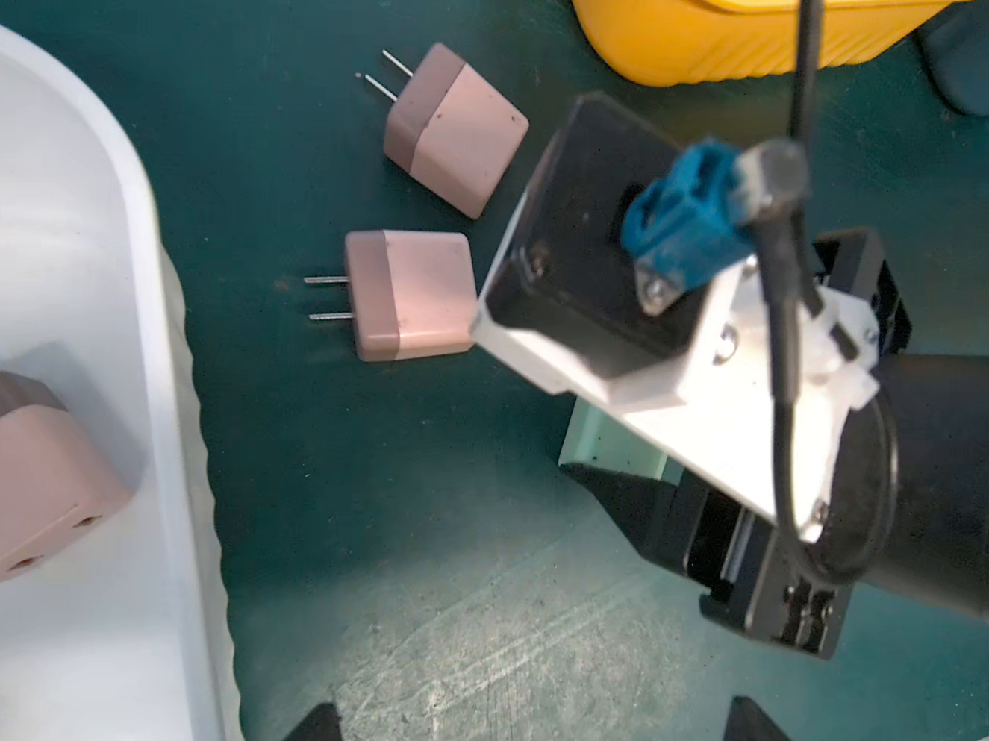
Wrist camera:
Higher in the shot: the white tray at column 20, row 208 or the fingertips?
The white tray at column 20, row 208.
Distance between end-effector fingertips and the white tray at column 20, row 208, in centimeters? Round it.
21 cm.
